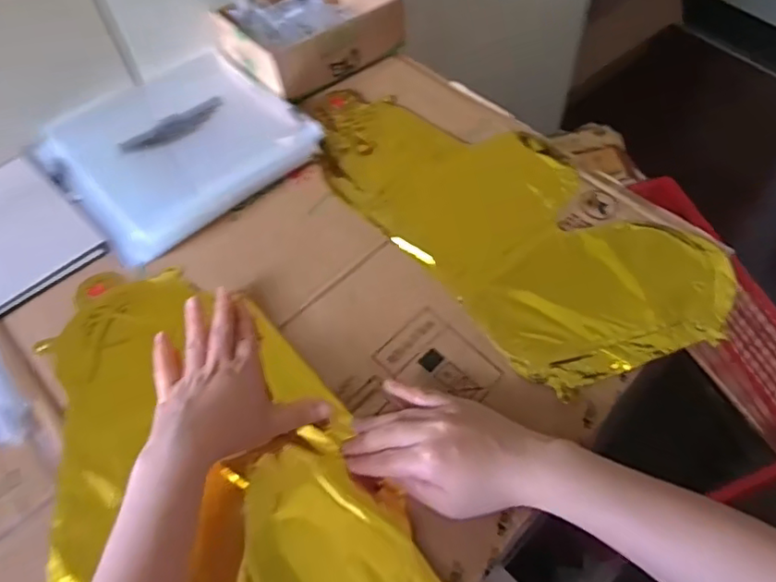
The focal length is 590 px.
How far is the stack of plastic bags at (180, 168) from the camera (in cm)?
62.0
